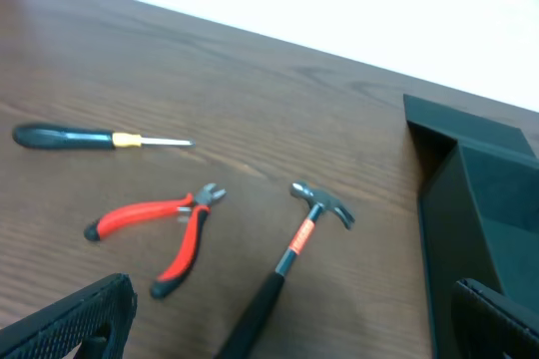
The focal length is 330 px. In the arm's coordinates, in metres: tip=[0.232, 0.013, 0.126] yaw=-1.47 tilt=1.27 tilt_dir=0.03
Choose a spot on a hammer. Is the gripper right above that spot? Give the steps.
Hammer: pixel (323, 202)
Spot straight below the gripper: below the picture
Offset right in the picture ≈ 0.056 m
Offset up in the picture ≈ 0.158 m
Picture right, in the arm's axes = (cos(yaw), sin(yaw)) = (cos(-1.47), sin(-1.47)) = (0.101, -0.995)
Picture up, in the arm's axes = (-sin(yaw), cos(yaw)) = (0.995, 0.101)
Move = offset right × picture right + offset up × picture up = 0.056 × (0.101, -0.995) + 0.158 × (0.995, 0.101) = (0.163, -0.040) m
Goal = tip + move = (0.232, 0.013) + (0.163, -0.040) = (0.395, -0.027) m
Length of the move = √(0.163² + (-0.040)²) = 0.168 m
Lined up (within 0.02 m)? 0.168 ≥ 0.02, so no
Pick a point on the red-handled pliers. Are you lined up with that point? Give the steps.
Red-handled pliers: pixel (139, 212)
Spot straight below the gripper: below the picture
Offset right in the picture ≈ -0.095 m
Offset up in the picture ≈ 0.119 m
Picture right, in the arm's axes = (cos(yaw), sin(yaw)) = (cos(-1.47), sin(-1.47)) = (0.101, -0.995)
Picture up, in the arm's axes = (-sin(yaw), cos(yaw)) = (0.995, 0.101)
Move = offset right × picture right + offset up × picture up = -0.095 × (0.101, -0.995) + 0.119 × (0.995, 0.101) = (0.109, 0.107) m
Goal = tip + move = (0.232, 0.013) + (0.109, 0.107) = (0.341, 0.120) m
Length of the move = √(0.109² + 0.107²) = 0.153 m
Lined up (within 0.02 m)? 0.153 ≥ 0.02, so no
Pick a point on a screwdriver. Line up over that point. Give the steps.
Screwdriver: pixel (39, 135)
Spot straight below the gripper: below the picture
Offset right in the picture ≈ -0.197 m
Offset up in the picture ≈ 0.179 m
Picture right, in the arm's axes = (cos(yaw), sin(yaw)) = (cos(-1.47), sin(-1.47)) = (0.101, -0.995)
Picture up, in the arm's axes = (-sin(yaw), cos(yaw)) = (0.995, 0.101)
Move = offset right × picture right + offset up × picture up = -0.197 × (0.101, -0.995) + 0.179 × (0.995, 0.101) = (0.158, 0.214) m
Goal = tip + move = (0.232, 0.013) + (0.158, 0.214) = (0.390, 0.227) m
Length of the move = √(0.158² + 0.214²) = 0.266 m
Lined up before moving (within 0.02 m)? 0.266 ≥ 0.02, so no
